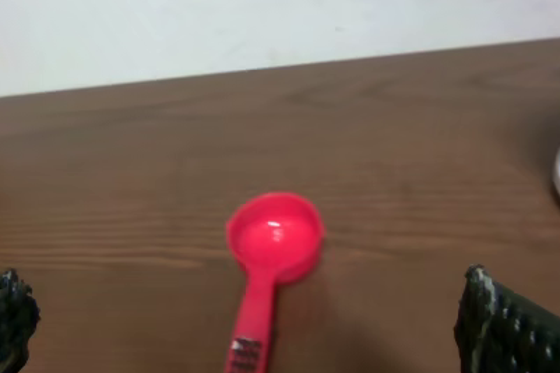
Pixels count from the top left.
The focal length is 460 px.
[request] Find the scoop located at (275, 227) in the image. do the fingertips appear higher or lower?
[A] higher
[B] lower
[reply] [B] lower
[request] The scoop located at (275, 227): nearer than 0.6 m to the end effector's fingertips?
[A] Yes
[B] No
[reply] [A] Yes
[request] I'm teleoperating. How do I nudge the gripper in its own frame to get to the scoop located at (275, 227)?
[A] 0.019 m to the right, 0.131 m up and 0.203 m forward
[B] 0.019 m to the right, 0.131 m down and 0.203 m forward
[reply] [B] 0.019 m to the right, 0.131 m down and 0.203 m forward
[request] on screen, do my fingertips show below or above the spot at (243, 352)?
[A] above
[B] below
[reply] [A] above
